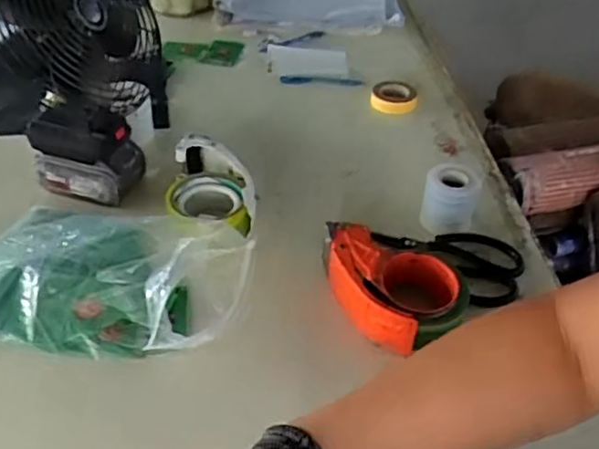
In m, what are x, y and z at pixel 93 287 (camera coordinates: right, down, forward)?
(-0.196, 0.061, 0.644)

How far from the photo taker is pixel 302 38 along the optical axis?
104.0cm

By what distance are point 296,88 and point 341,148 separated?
129 mm

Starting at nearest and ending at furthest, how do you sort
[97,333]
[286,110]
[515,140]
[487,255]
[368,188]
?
[97,333] < [487,255] < [368,188] < [286,110] < [515,140]

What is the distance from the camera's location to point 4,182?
2.581ft

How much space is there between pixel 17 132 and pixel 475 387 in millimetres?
658

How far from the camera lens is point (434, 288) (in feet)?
2.155

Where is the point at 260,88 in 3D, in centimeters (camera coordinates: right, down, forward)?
(-5.5, -19.6, 95.6)

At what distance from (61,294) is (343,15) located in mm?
631

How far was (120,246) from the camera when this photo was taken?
2.154 ft

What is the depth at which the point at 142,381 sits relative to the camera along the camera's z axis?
2.033 feet

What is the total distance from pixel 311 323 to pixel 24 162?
1.281 feet

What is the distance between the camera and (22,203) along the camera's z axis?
2.568ft

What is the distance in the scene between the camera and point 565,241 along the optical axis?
104.5 centimetres

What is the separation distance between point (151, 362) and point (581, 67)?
1304mm

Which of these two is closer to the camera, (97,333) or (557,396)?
(557,396)

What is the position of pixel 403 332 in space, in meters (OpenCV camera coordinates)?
(0.095, 0.099, 0.603)

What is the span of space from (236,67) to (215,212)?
33.2 centimetres

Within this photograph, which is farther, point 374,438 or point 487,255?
point 487,255

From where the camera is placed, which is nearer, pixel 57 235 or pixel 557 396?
pixel 557 396

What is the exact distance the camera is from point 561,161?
100.0cm

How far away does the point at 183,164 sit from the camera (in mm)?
789

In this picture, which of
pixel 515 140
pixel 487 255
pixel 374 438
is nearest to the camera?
pixel 374 438
